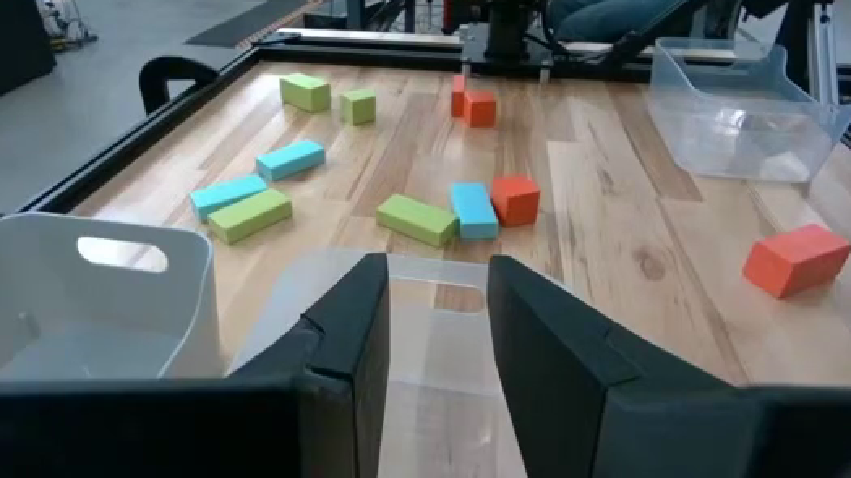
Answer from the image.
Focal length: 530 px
(1) Splitting the picture with one vertical line so the red-orange block near <796, 260> and the cyan block near <469, 193> land on different sides, which side gets the cyan block near <469, 193>: left or right? Answer in JSON.
Solution: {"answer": "left"}
(2) If someone pokes the left side of the green block near <410, 217> from the camera's perspective, does it slide closer or farther with respect to the red-orange block near <796, 260>? Answer in JSON.
Solution: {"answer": "closer"}
